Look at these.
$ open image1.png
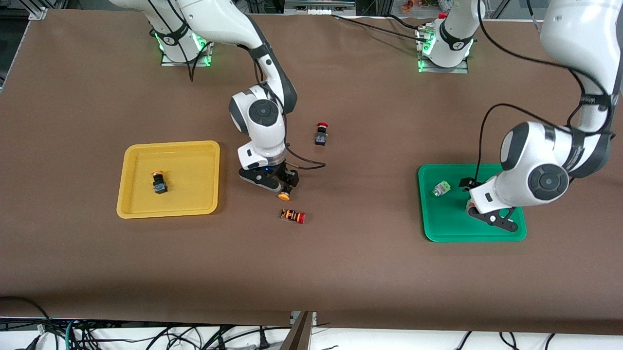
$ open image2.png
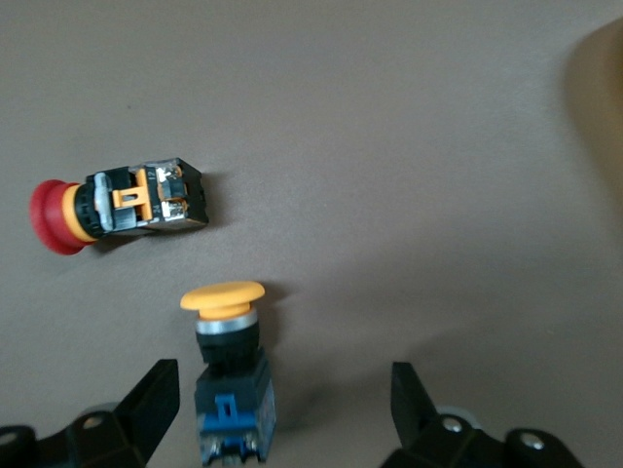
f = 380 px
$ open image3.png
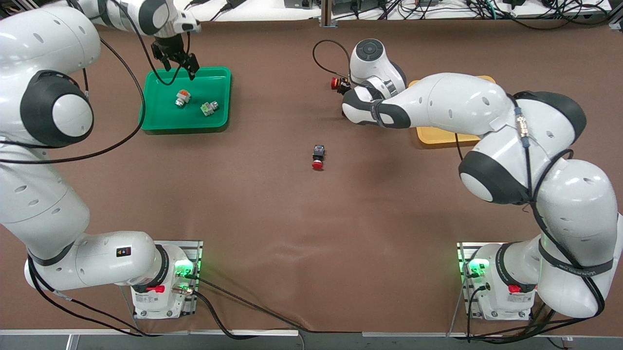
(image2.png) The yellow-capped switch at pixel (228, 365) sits 2.9 cm from the gripper's fingertips.
